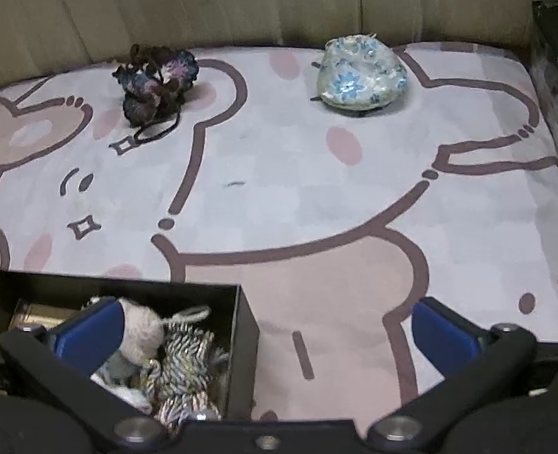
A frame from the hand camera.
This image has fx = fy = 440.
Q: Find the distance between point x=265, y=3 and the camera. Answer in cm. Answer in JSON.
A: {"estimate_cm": 43.3}
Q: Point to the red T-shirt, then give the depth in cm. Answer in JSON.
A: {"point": null, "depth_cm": null}
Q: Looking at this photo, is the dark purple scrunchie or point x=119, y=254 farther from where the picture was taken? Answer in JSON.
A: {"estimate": "dark purple scrunchie"}
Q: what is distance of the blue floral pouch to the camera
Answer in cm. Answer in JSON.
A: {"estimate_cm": 39.7}
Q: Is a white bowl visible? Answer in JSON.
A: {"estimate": false}
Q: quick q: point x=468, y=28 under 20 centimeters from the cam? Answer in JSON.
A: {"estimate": false}
